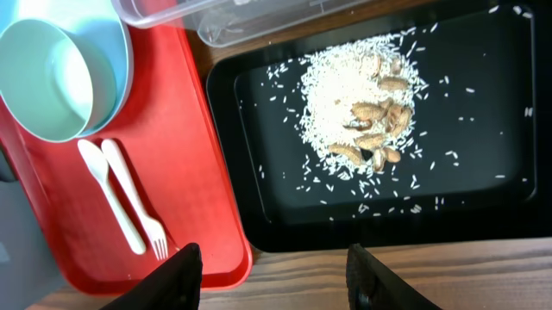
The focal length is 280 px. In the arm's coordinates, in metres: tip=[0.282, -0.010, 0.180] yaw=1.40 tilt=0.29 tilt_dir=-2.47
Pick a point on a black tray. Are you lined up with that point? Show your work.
Black tray: at (487, 47)
Where the gripper would land: (315, 146)
Error right in the picture ~ 0.133 m
Error up in the picture ~ 0.087 m
Picture right, in the arm's axes = (cos(yaw), sin(yaw)) = (cos(1.40), sin(1.40)) = (0.170, 0.985)
Picture up, in the arm's axes = (-sin(yaw), cos(yaw)) = (-0.985, 0.170)
Move = error right * picture right + error up * picture up = 0.133 * (0.170, 0.985) + 0.087 * (-0.985, 0.170) = (-0.063, 0.146) m
Target = tip + move = (0.282, -0.010) + (-0.063, 0.146) = (0.219, 0.136) m
Distance to move = sqrt((-0.063)**2 + 0.146**2) = 0.159 m
Lined up (within 0.02 m)? 0.159 >= 0.02, so no
